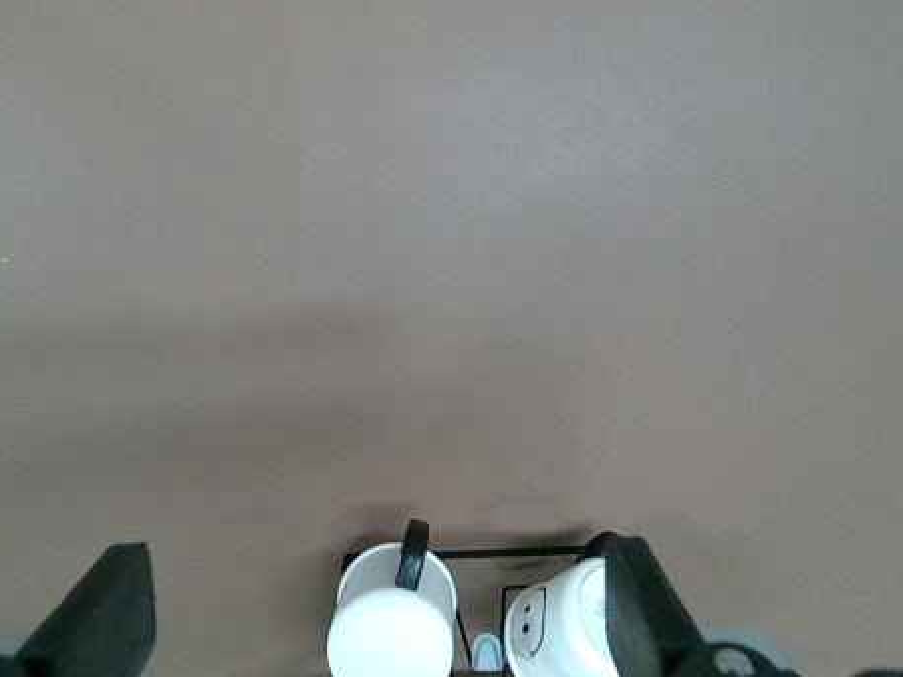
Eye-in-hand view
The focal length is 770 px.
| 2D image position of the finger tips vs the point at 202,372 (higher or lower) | lower |
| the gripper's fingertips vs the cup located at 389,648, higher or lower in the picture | higher |
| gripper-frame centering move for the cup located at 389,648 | 1.4 cm to the left and 23.0 cm down |
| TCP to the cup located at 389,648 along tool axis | 32.3 cm |
